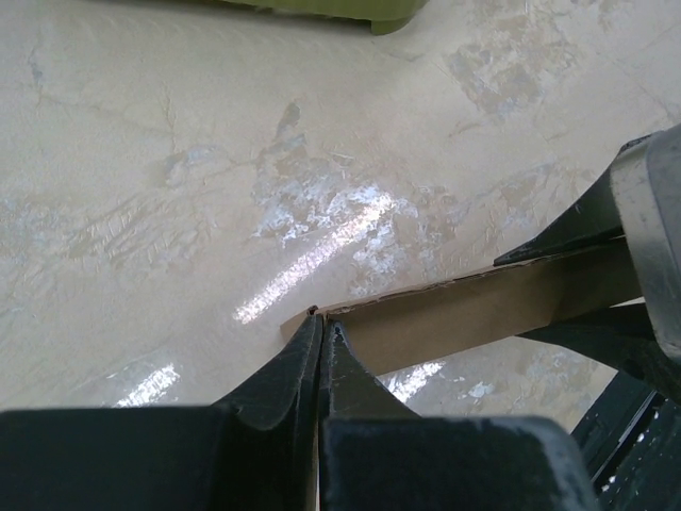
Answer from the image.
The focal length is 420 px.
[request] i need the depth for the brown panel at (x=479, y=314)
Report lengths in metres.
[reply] 0.175
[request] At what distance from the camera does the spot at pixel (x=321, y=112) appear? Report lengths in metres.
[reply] 0.339
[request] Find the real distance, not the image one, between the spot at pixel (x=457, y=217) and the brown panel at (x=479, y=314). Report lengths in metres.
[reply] 0.176
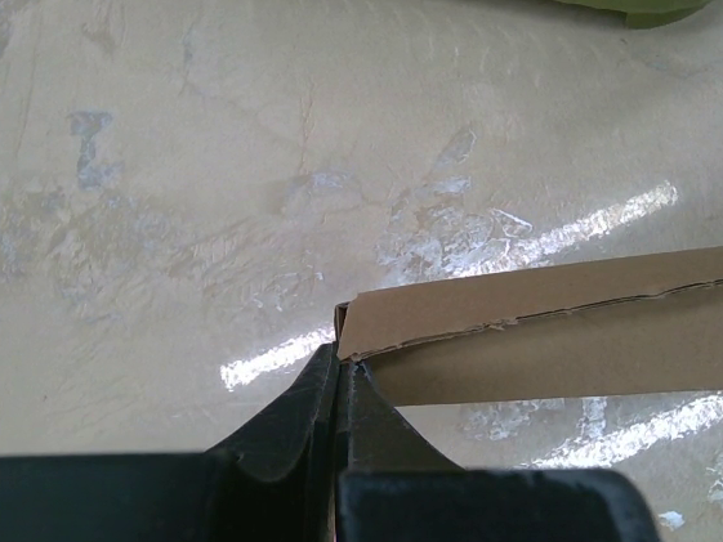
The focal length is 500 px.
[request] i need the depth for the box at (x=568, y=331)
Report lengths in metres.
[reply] 0.139
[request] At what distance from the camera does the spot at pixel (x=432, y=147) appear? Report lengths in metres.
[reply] 0.290
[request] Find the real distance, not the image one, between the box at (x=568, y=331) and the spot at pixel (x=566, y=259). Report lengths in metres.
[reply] 0.140
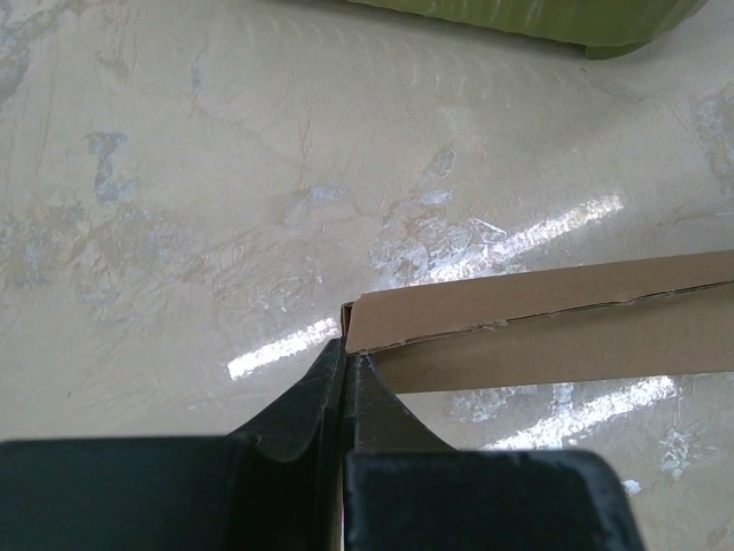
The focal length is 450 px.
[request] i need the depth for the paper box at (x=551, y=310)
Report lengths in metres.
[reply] 0.130
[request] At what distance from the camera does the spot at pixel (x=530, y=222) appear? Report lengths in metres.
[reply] 0.277
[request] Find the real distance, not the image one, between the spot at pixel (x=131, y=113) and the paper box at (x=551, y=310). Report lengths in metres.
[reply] 0.329
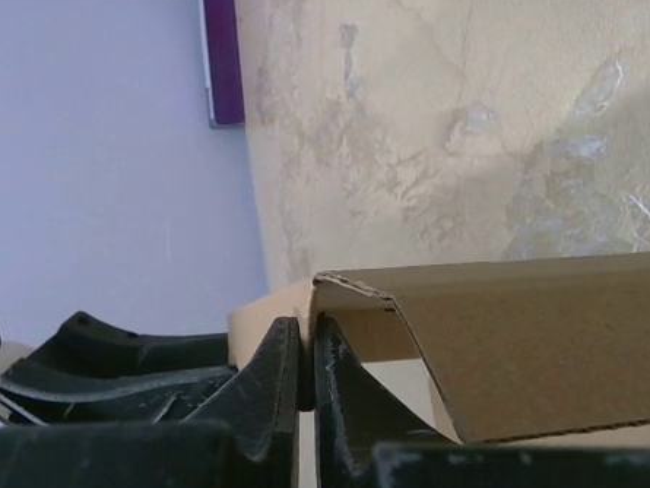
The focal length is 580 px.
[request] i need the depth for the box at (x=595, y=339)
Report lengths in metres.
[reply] 0.111
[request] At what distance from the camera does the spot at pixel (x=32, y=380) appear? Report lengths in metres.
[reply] 0.287
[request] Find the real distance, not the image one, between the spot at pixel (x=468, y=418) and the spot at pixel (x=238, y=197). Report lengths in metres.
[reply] 0.712
